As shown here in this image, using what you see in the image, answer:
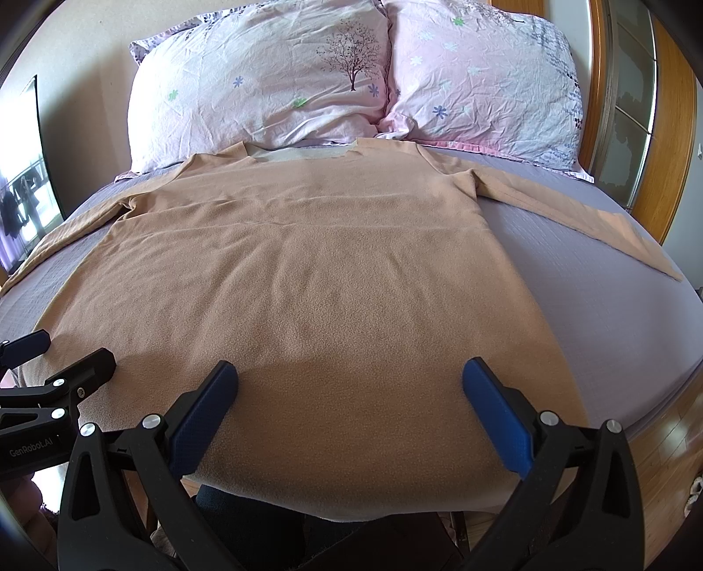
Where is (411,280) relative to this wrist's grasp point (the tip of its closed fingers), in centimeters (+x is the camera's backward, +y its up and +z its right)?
(-2.2, 4.0, 3.3)

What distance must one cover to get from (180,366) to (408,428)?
107mm

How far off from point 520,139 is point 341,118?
0.325 m

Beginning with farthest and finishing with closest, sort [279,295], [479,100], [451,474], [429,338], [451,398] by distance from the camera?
1. [479,100]
2. [279,295]
3. [429,338]
4. [451,398]
5. [451,474]

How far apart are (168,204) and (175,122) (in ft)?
0.748

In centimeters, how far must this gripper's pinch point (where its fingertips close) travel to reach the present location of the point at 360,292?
3.7

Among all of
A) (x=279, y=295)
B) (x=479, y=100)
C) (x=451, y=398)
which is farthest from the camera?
(x=479, y=100)

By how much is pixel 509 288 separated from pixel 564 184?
39.9 centimetres

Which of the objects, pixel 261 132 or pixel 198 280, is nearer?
pixel 198 280

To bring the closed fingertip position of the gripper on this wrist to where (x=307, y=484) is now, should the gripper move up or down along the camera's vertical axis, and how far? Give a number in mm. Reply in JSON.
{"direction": "down", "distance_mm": 33}

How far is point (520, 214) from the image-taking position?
0.229 meters

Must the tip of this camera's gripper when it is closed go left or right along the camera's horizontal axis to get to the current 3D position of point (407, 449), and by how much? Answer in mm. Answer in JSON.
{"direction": "right", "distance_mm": 20}

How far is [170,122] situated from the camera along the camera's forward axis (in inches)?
12.72

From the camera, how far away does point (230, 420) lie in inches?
3.61

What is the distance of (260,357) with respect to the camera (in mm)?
115

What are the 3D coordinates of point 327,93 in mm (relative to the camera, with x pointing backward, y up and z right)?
(-348, 307, -37)

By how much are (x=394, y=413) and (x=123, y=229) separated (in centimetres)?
30.3

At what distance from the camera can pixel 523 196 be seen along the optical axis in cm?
22.9

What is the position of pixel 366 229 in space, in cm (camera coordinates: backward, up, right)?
(-19.1, 4.1, 1.1)

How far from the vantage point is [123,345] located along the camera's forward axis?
0.371 feet

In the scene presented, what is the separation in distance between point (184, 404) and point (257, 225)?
153 millimetres

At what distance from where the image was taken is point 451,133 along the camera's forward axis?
0.386 m

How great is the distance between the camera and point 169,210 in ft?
0.724

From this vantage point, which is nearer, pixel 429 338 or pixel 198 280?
pixel 429 338

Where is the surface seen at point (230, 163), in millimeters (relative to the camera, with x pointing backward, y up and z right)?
(-349, 186, -182)

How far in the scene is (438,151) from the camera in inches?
14.66

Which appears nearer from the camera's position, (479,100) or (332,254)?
(332,254)
